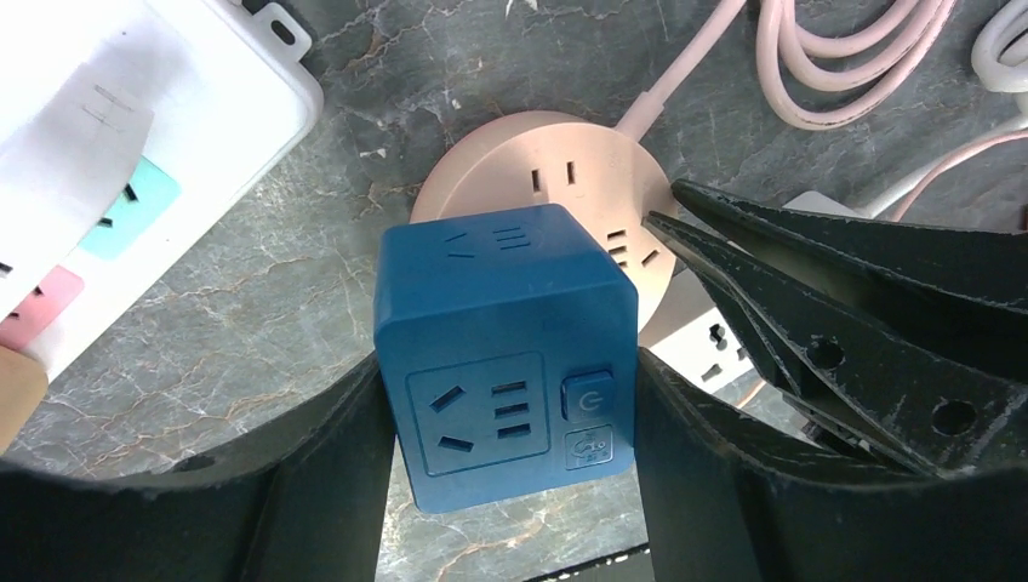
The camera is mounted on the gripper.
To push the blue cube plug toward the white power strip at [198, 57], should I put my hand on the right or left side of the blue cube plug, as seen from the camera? right
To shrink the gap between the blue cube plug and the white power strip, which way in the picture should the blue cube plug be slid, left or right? left
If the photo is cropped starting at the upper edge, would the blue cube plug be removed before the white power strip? no
